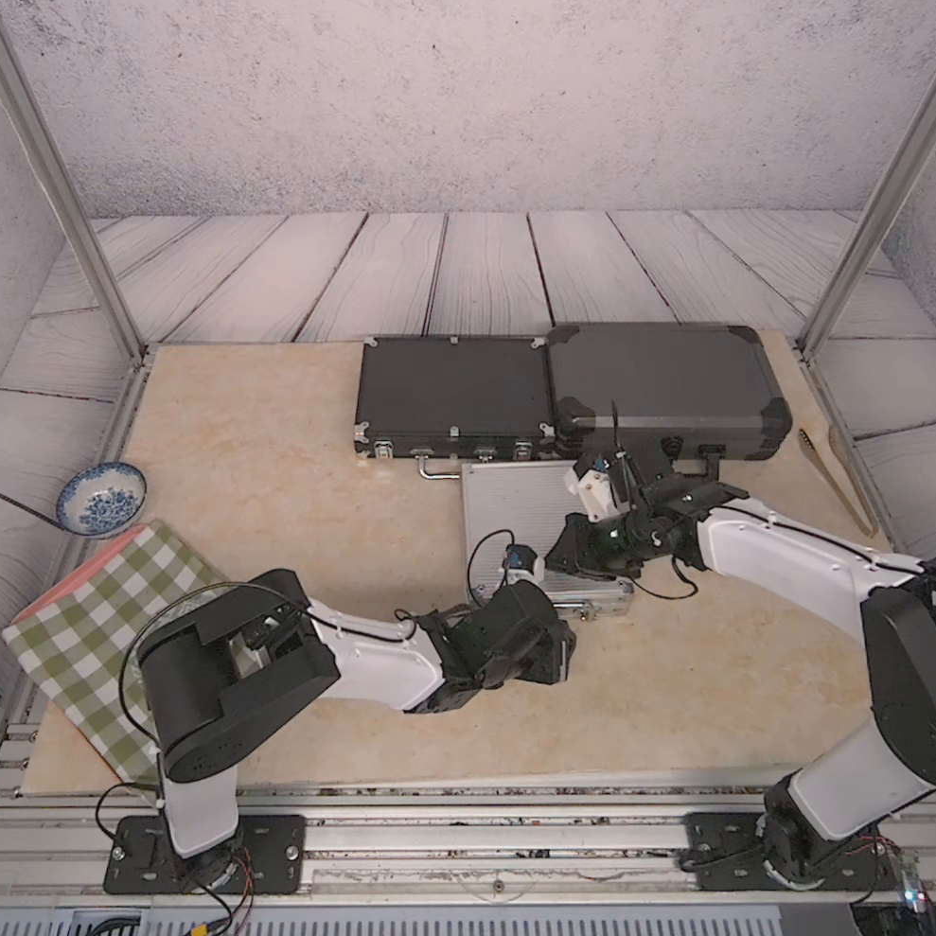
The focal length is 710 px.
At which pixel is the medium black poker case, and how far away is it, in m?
(439, 402), 1.078 m
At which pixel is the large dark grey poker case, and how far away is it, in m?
(644, 383), 1.093 m
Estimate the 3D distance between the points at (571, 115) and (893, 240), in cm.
52.1
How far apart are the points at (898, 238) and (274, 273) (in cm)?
94.6
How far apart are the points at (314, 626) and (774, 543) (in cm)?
37.0
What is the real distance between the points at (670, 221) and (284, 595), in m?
0.858
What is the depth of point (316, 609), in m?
0.530
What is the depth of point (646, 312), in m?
1.218
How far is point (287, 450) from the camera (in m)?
1.094
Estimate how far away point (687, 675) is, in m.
0.871
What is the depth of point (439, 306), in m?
1.211
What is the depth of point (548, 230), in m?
1.104
